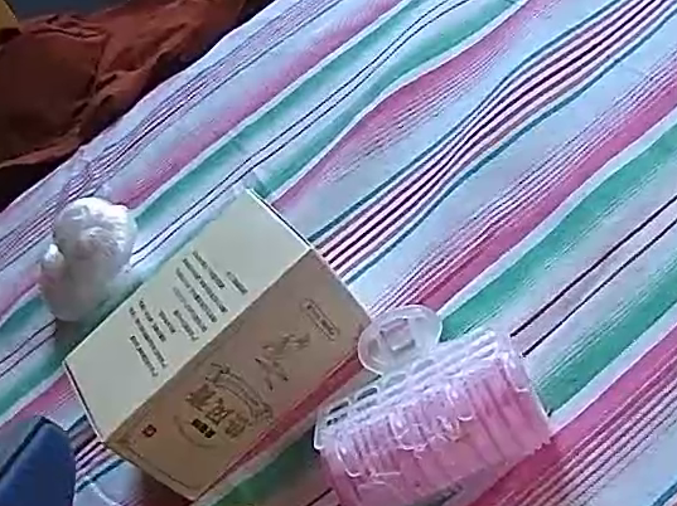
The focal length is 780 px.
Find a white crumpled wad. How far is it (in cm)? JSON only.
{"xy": [91, 252], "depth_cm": 34.0}
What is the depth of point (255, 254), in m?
0.26
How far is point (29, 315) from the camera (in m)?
0.38
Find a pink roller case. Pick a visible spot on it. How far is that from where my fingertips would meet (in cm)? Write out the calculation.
Where the fingertips would meet: pixel (400, 410), depth ≈ 12.9 cm
Pink roller case: pixel (438, 428), depth ≈ 21.0 cm
Forward = object depth - fingertip depth = 21.0 - 12.9 = 8.1 cm
Right of the fingertips ≈ 1.1 cm
Down from the fingertips ≈ 2.8 cm
Straight-line distance = sqrt(forward^2 + right^2 + down^2) = sqrt(8.1^2 + 1.1^2 + 2.8^2) = 8.6 cm
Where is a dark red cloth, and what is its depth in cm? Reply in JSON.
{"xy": [47, 120], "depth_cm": 55.4}
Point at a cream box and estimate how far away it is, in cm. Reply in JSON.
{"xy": [217, 371], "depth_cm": 24.8}
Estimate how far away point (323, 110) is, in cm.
39.0
